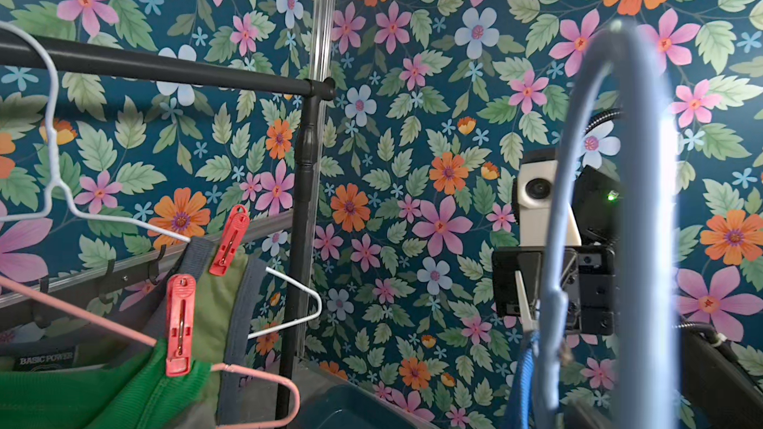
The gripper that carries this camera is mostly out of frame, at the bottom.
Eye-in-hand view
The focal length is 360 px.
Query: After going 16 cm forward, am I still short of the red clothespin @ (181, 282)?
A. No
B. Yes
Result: A. No
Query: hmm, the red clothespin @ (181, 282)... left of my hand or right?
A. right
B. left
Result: B. left
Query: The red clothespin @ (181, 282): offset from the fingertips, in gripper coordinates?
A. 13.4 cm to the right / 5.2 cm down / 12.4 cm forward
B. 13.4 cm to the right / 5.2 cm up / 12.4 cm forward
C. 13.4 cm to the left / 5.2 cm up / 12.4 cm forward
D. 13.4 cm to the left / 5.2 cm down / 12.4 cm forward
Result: D. 13.4 cm to the left / 5.2 cm down / 12.4 cm forward
